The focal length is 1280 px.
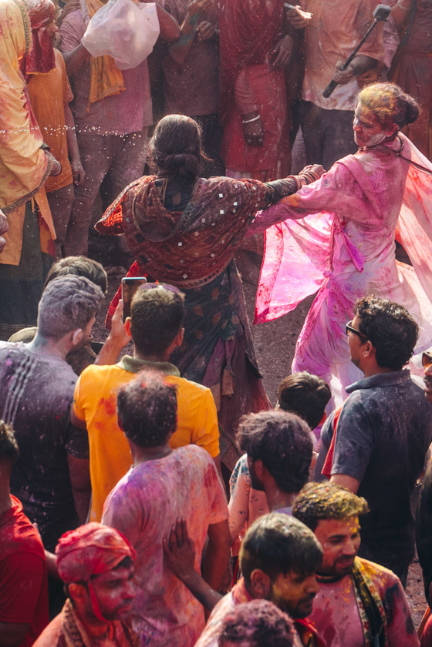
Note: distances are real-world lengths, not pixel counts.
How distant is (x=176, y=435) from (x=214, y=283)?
4.92ft

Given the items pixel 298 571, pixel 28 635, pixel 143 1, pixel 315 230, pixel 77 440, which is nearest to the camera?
pixel 298 571

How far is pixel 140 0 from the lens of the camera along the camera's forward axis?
26.0ft

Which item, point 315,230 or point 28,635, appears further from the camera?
point 315,230

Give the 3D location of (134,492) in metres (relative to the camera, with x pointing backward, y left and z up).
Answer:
(-3.91, 0.25, -0.51)

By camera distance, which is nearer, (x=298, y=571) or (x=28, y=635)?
(x=298, y=571)

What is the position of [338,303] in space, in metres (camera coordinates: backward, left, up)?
(-6.09, -0.59, 0.09)

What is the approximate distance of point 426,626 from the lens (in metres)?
3.69

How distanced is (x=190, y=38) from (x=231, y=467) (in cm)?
321

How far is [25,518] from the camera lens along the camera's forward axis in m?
3.93

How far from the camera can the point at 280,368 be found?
7545 millimetres

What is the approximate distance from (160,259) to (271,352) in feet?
7.43

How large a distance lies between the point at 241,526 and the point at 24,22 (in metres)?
3.79

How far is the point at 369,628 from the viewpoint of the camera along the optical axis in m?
3.70

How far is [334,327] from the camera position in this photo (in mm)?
6124

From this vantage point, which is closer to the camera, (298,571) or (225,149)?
(298,571)

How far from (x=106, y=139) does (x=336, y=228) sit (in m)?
2.53

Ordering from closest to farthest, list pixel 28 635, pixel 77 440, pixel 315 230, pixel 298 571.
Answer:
1. pixel 298 571
2. pixel 28 635
3. pixel 77 440
4. pixel 315 230

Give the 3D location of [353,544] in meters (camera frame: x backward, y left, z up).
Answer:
(-3.68, -0.40, -0.64)

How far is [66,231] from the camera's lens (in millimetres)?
8245

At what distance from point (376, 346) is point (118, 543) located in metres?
1.57

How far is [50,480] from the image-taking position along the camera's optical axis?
4727 mm

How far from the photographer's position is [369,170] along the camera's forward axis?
5.87 meters
